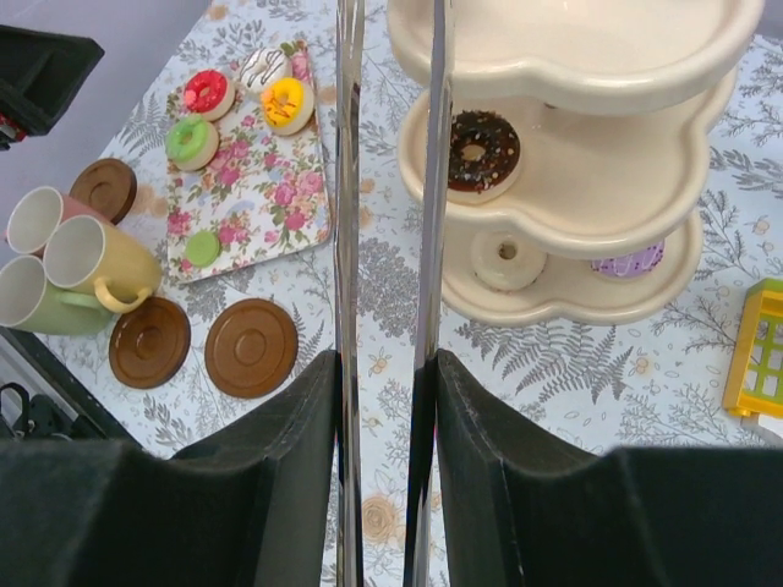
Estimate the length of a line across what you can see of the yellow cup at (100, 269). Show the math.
Real span ≈ 7.4 cm
Opposite edges: (90, 292), (119, 230)
Span in the image = √((119 − 90)² + (292 − 230)²) = 68 px
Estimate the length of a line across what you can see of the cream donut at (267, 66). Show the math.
Real span ≈ 6.7 cm
Opposite edges: (241, 86), (285, 55)
Span in the image = √((285 − 241)² + (86 − 55)²) = 54 px
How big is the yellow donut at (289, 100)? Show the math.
Real span ≈ 6.5 cm
Opposite edges: (267, 121), (311, 88)
Span in the image = √((311 − 267)² + (121 − 88)²) = 55 px
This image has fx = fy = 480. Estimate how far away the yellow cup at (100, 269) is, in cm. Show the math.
Depth = focal length × real span / span in the image = 480 × 7.4 / 68 = 52.2 cm
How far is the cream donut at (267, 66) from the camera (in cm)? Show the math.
Depth = focal length × real span / span in the image = 480 × 6.7 / 54 = 59.6 cm
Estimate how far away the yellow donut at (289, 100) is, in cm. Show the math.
Depth = focal length × real span / span in the image = 480 × 6.5 / 55 = 56.7 cm
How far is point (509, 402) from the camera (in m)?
0.440
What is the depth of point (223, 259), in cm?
57.0
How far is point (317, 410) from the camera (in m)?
0.099
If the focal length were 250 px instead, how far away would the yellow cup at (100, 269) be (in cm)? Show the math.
Depth = focal length × real span / span in the image = 250 × 7.4 / 68 = 27.2 cm
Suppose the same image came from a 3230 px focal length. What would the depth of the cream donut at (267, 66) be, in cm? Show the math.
Depth = focal length × real span / span in the image = 3230 × 6.7 / 54 = 400.8 cm
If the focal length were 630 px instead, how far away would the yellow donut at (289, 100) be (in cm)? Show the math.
Depth = focal length × real span / span in the image = 630 × 6.5 / 55 = 74.5 cm
